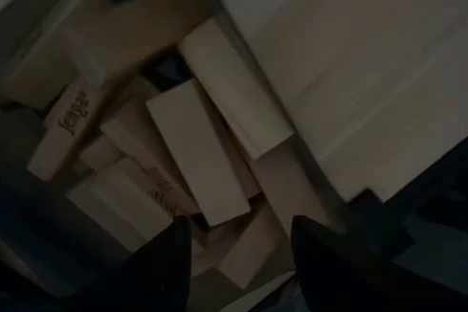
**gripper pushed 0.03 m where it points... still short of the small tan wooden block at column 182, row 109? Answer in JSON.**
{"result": true}

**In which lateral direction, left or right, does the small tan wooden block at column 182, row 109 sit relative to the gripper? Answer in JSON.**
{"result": "left"}

